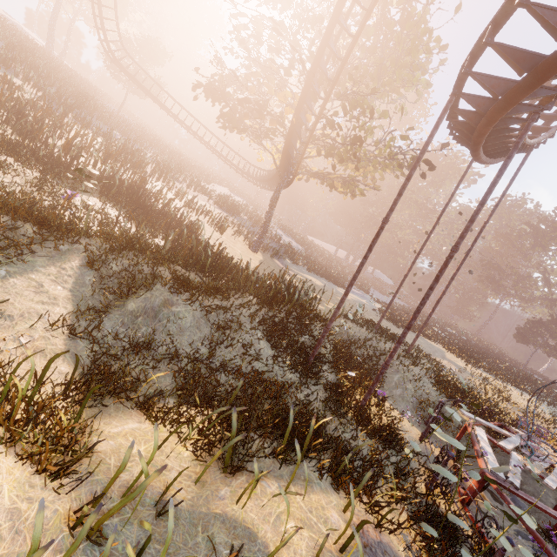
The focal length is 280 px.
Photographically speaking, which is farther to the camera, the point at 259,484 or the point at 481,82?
the point at 481,82

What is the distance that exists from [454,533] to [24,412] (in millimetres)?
8111

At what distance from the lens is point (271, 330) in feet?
31.1

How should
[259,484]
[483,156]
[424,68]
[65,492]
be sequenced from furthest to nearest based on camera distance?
1. [424,68]
2. [483,156]
3. [259,484]
4. [65,492]

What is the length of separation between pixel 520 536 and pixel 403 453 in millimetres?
2816

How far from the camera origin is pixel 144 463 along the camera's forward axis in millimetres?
3254

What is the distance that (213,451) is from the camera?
210 inches

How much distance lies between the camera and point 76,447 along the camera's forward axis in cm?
383

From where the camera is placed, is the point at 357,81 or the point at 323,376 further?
the point at 357,81

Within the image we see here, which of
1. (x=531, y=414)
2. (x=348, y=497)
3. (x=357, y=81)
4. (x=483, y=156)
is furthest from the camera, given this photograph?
(x=531, y=414)

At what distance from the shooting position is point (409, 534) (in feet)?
18.3

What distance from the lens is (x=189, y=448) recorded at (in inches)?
202

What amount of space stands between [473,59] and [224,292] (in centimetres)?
895

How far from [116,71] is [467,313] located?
77334 millimetres

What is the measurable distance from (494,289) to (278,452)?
60903 mm

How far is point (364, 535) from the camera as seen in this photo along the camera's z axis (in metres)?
4.75

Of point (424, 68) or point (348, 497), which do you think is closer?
point (348, 497)

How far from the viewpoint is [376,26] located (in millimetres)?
16750

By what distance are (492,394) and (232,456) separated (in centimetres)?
1931

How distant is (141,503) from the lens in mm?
3689

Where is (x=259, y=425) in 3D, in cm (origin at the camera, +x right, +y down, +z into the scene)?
(-42, 326, 619)

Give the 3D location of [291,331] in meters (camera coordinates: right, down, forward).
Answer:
(0.47, 1.95, 10.31)

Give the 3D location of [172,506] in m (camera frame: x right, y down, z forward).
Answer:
(-1.17, 2.54, 3.09)
